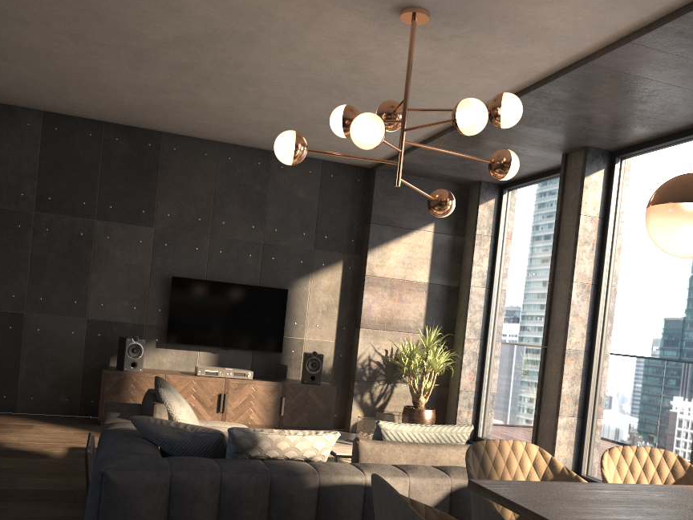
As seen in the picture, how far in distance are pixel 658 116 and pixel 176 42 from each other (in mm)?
3555

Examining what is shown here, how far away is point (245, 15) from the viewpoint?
4.56 metres

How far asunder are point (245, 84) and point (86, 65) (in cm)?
126

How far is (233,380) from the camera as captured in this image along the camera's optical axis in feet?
23.7

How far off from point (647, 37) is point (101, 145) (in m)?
5.36

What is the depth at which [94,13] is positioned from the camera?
15.7ft

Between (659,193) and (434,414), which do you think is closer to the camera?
(659,193)

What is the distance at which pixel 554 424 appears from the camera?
6.29 m

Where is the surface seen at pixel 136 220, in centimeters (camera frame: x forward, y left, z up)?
(753, 220, 41)

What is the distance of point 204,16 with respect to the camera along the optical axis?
15.2 ft

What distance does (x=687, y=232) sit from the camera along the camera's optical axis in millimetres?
1941

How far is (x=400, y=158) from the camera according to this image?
4190 millimetres

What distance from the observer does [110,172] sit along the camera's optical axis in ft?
24.5

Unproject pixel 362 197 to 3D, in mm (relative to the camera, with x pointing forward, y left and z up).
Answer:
(8326, -181, 718)

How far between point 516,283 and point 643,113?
8.92ft

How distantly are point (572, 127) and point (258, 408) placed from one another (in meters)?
4.03

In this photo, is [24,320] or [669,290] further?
[24,320]

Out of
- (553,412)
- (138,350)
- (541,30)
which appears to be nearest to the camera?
(541,30)

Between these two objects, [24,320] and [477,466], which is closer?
[477,466]

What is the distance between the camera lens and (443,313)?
8360 millimetres

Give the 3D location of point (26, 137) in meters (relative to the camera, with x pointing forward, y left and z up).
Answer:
(7.26, 3.18, 1.21)

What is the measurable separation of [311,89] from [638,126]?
2.60 meters

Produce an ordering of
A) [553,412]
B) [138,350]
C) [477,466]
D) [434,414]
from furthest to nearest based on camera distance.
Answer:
[434,414]
[138,350]
[553,412]
[477,466]
